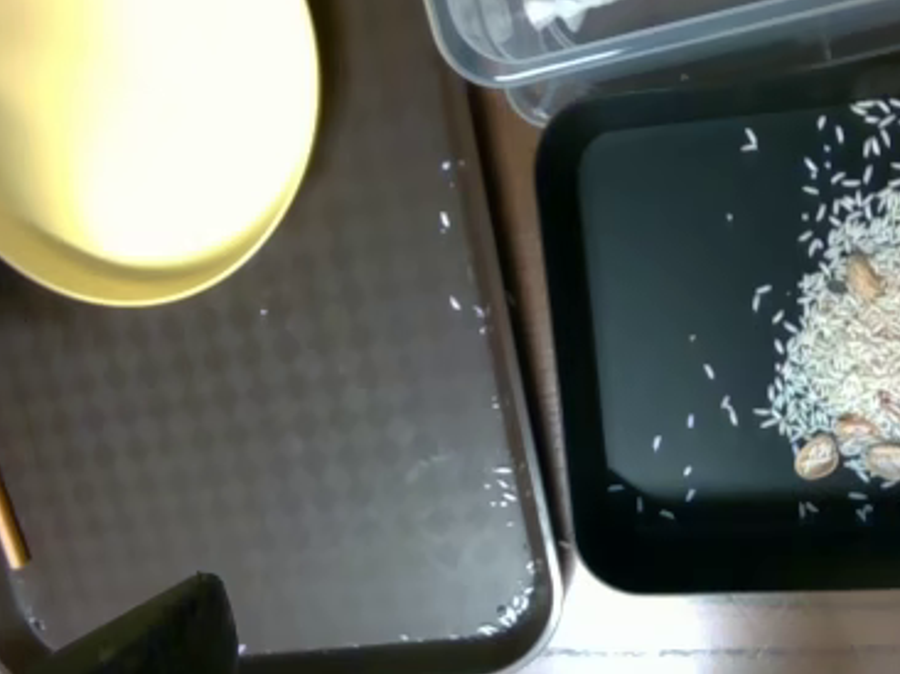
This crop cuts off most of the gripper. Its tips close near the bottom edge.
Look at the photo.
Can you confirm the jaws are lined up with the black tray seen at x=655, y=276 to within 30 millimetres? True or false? False.
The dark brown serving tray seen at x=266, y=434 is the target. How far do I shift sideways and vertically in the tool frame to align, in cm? The sideways and vertical offset from the gripper's axis to the dark brown serving tray seen at x=266, y=434 is 13.9 centimetres to the left and 11.2 centimetres down.
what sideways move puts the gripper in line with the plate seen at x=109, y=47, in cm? Taken left-right from the claw, the plate seen at x=109, y=47 is located 19.6 centimetres to the left.
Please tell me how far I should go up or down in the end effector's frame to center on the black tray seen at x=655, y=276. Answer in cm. The gripper's vertical error to the black tray seen at x=655, y=276, expressed in its own frame, is 3.4 centimetres down.
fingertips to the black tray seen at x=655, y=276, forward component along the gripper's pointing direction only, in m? Depth-wise, along the approach, the black tray seen at x=655, y=276 lies in front of the fingers by 0.234 metres.
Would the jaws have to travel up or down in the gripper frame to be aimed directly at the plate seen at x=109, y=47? In the tool frame, the vertical direction toward the plate seen at x=109, y=47 is up.
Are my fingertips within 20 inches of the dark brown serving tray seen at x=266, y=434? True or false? True.
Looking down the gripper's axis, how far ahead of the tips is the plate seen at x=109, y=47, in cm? Only counting the approach direction, the plate seen at x=109, y=47 is forward of the fingertip plane by 28.5 centimetres.
